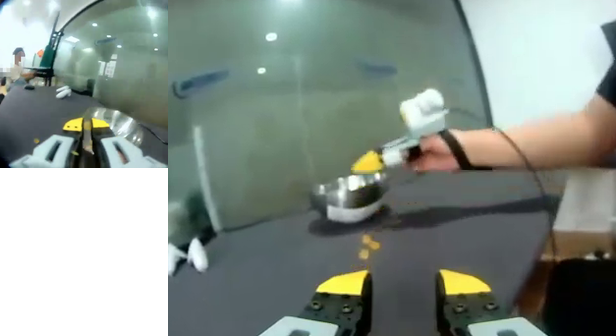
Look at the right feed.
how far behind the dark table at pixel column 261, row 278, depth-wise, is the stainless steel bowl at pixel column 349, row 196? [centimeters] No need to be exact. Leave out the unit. 15
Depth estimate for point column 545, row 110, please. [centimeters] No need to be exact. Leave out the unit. 113
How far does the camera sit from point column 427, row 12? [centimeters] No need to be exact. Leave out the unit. 113
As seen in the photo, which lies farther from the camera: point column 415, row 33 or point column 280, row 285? point column 415, row 33
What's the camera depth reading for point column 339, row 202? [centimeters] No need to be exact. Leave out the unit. 40
